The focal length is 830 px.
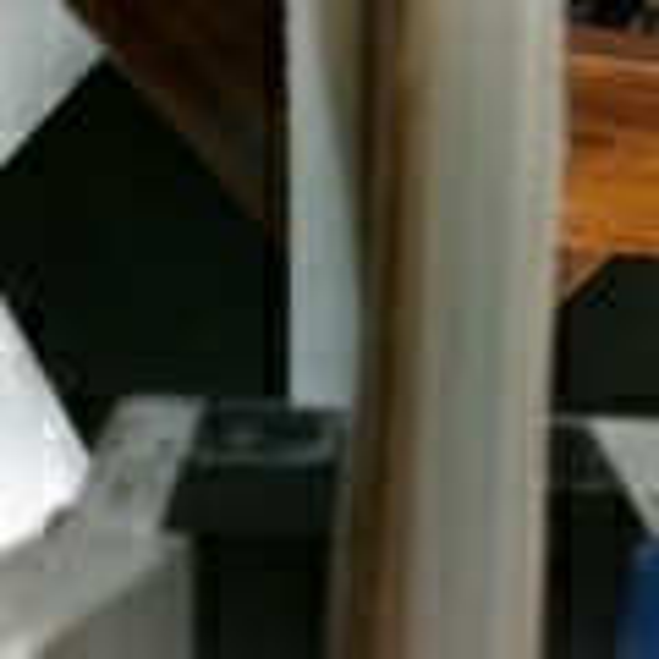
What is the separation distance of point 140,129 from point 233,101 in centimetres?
18.5

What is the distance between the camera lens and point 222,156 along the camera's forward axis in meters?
0.410

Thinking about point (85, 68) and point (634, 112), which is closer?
point (634, 112)

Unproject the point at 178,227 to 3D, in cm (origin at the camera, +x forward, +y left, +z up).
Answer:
(57.7, 12.3, 8.9)

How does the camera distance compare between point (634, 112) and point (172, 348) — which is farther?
point (172, 348)

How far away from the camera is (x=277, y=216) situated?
416 millimetres

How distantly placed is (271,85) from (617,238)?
184 mm

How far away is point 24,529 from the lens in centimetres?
26.4

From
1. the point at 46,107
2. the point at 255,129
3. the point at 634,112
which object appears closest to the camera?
the point at 634,112

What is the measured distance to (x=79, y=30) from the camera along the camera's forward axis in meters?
0.531

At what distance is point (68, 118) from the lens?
0.577 metres

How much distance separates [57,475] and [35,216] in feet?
1.151

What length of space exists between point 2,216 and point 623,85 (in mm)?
459

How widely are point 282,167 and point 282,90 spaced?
38 millimetres

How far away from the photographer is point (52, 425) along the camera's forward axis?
0.300m

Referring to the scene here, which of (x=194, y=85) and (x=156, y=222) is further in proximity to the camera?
(x=156, y=222)

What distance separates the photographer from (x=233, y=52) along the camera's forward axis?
0.413 metres

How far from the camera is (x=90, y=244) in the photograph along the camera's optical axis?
0.586 metres

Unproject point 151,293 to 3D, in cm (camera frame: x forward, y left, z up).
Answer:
(58.6, 14.5, 4.4)

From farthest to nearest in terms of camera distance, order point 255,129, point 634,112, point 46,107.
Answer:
1. point 46,107
2. point 255,129
3. point 634,112

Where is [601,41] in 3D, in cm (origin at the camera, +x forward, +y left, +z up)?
(26.3, -7.6, 9.8)

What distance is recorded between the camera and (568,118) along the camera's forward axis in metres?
0.294

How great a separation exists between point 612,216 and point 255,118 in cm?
17.7
